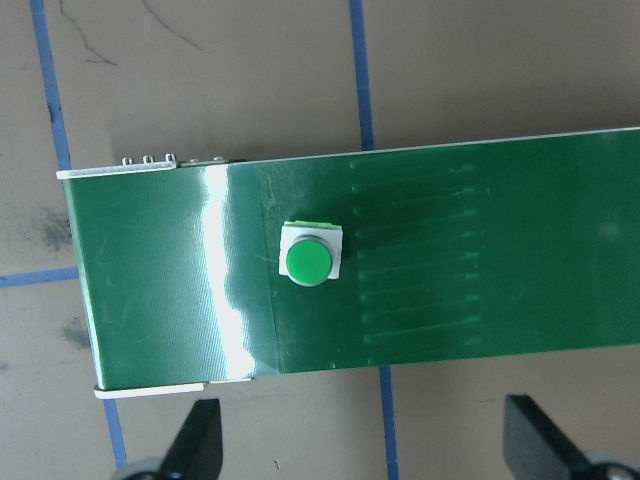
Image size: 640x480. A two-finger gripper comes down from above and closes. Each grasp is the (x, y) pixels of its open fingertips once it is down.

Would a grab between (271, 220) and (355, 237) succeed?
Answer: Yes

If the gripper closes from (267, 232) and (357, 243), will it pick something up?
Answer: Yes

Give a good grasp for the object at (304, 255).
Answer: [[264, 243], [357, 254]]

